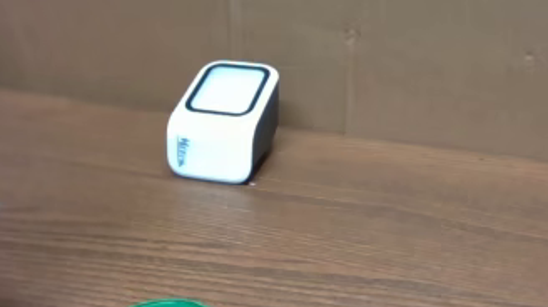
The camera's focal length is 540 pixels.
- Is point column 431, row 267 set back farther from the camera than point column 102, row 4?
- nope
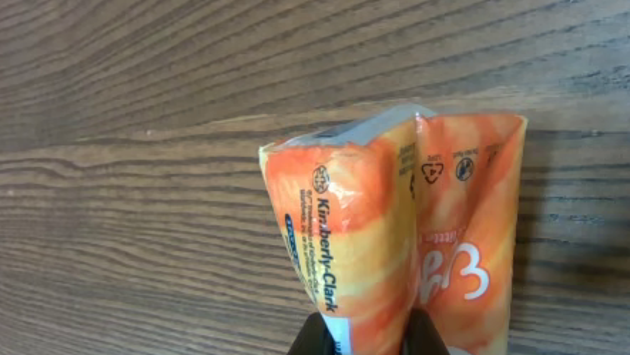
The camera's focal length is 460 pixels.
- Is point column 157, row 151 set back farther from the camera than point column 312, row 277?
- yep
